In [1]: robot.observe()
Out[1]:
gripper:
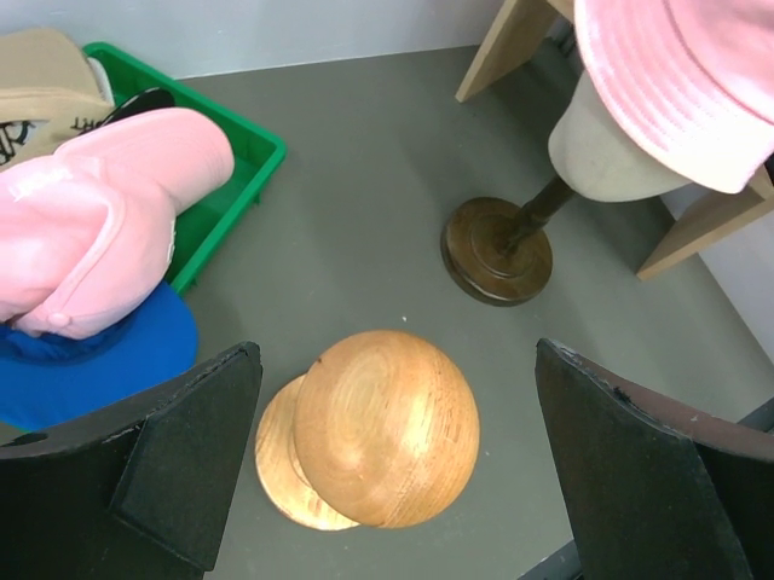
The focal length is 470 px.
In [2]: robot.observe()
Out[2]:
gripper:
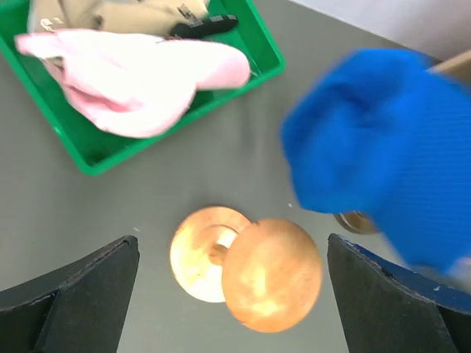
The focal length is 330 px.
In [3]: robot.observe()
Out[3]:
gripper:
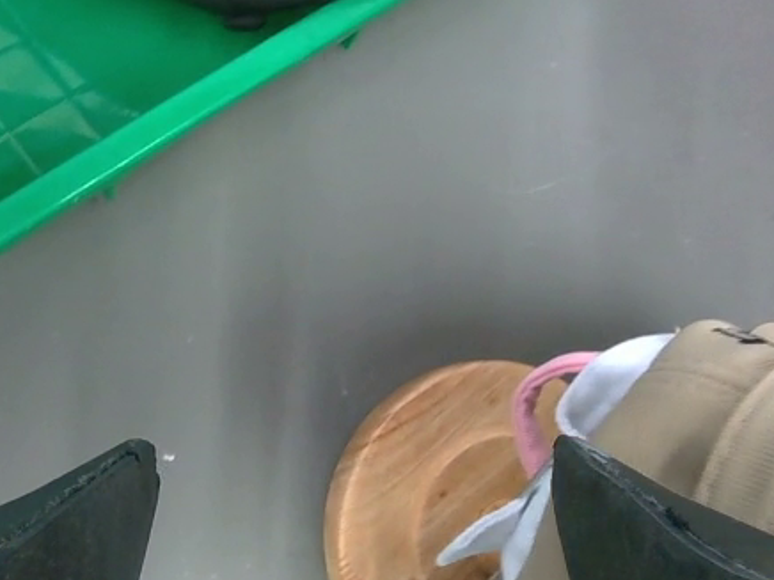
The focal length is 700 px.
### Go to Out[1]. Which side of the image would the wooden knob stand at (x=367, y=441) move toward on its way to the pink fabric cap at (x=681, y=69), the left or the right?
right

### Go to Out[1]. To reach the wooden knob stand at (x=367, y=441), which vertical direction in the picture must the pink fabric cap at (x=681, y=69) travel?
down

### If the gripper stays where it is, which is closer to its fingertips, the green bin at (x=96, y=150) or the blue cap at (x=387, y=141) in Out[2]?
blue cap

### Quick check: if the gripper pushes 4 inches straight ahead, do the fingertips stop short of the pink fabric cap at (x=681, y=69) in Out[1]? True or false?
true

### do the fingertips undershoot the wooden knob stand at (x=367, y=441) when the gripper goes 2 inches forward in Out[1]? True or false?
false

